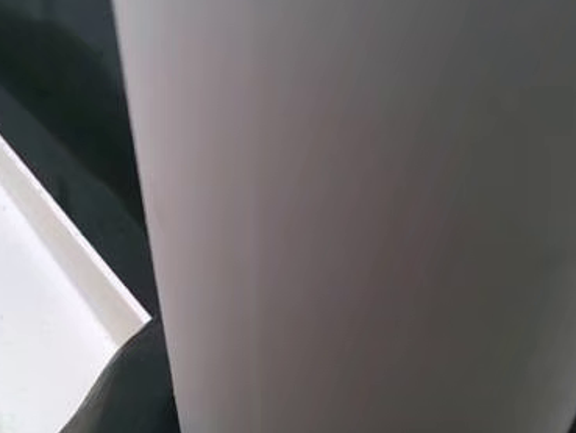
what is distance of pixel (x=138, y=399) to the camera 2.4 inches
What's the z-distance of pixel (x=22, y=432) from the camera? 5.9 inches
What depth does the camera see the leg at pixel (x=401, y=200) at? 1.8 inches
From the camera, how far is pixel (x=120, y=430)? 2.3 inches
